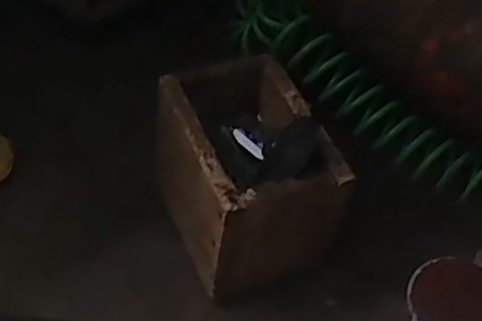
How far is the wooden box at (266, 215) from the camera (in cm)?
71.3
